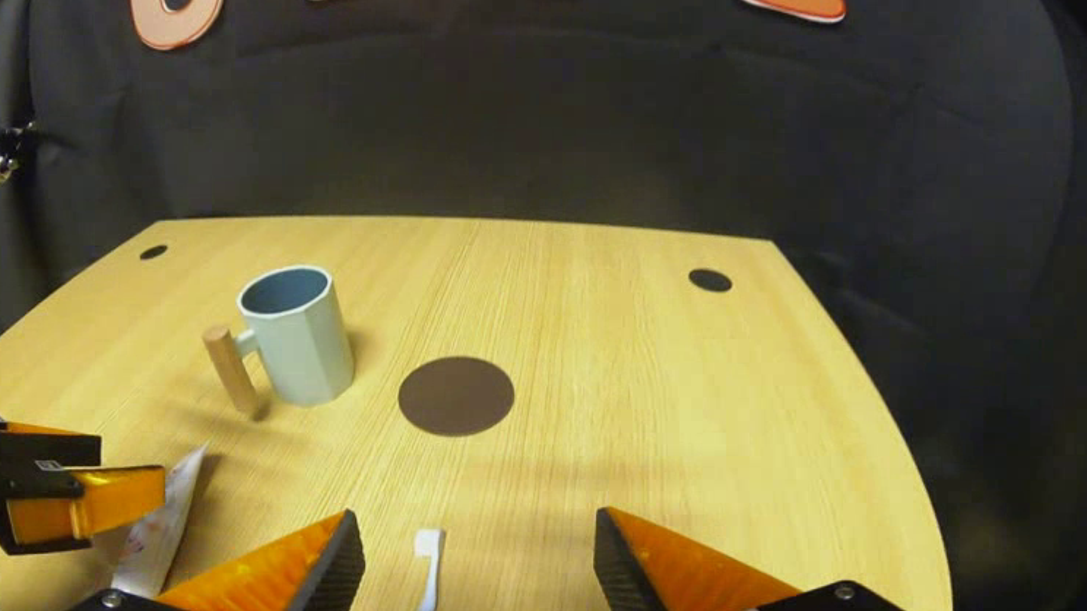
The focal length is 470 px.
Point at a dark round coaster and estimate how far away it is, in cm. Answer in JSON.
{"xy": [459, 389], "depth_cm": 34.4}
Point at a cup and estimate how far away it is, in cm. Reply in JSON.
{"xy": [276, 320], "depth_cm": 28.5}
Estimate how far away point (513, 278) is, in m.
0.493
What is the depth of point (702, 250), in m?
0.542
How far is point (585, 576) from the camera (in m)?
0.211
